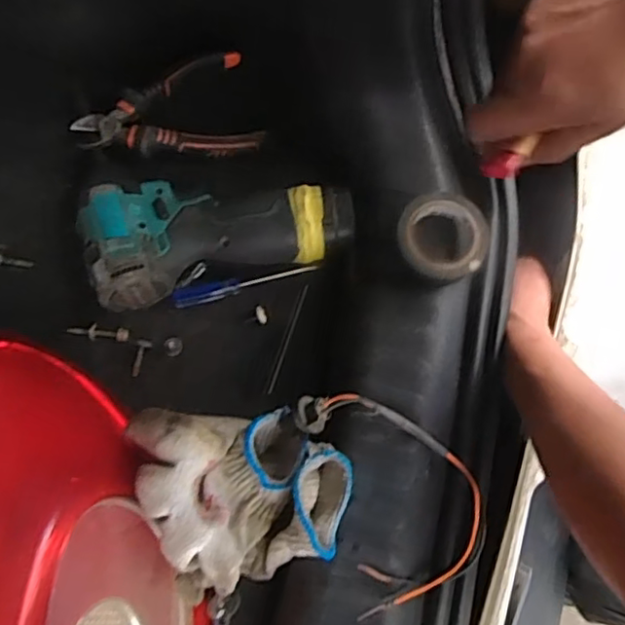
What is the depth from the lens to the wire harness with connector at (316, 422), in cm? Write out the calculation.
Opposite edges: (348, 392), (413, 600)
Real size across the line of sight ~ 14.2 cm
Size in the image = sqrt((413 - 348)**2 + (600 - 392)**2) = 218 px
Focal length ~ 610 px
Distance = focal length * real size / size in the image = 610 * 14.2 / 218 = 39.7 cm
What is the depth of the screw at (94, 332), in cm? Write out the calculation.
Opposite edges: (66, 329), (129, 334)
Real size across the line of sight ~ 4.9 cm
Size in the image = sqrt((129 - 66)**2 + (334 - 329)**2) = 63 px
Distance = focal length * real size / size in the image = 610 * 4.9 / 63 = 47.4 cm
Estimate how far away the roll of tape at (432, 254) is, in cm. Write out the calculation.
Opposite edges: (397, 237), (489, 237)
Real size across the line of sight ~ 6.6 cm
Size in the image = 489 - 397 = 92 px
Distance = focal length * real size / size in the image = 610 * 6.6 / 92 = 43.8 cm
